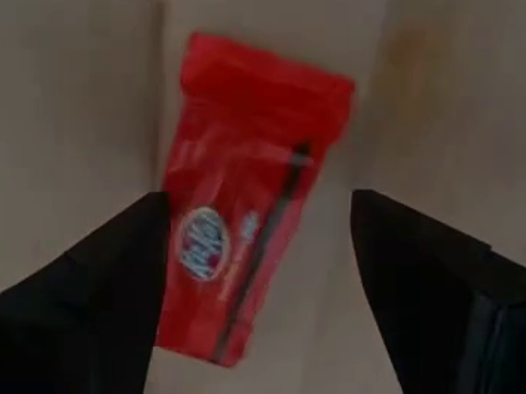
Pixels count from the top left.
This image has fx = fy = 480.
the red candy packet grip opening (cm): 3.4
distance camera to the red candy packet (cm): 10.8
